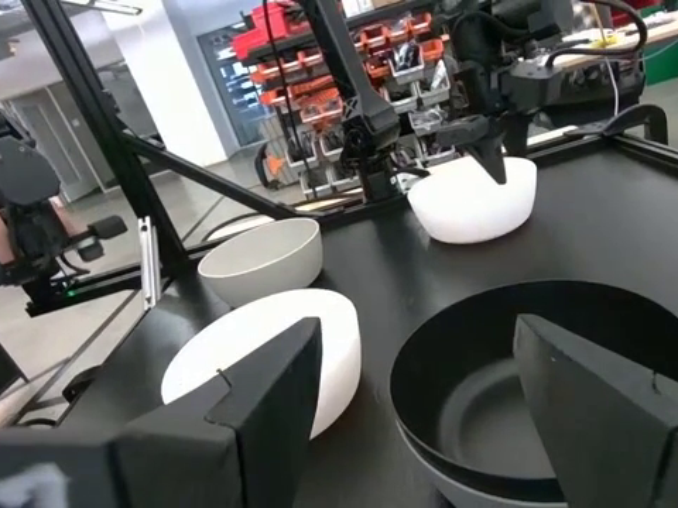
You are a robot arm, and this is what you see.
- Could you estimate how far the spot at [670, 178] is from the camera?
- 54 cm.
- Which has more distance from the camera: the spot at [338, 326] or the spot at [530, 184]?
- The spot at [530, 184].
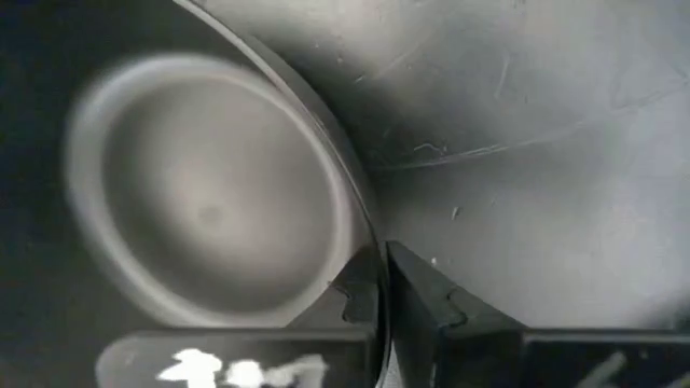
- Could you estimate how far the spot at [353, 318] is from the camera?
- 6 cm.
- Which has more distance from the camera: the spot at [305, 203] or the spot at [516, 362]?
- The spot at [305, 203].
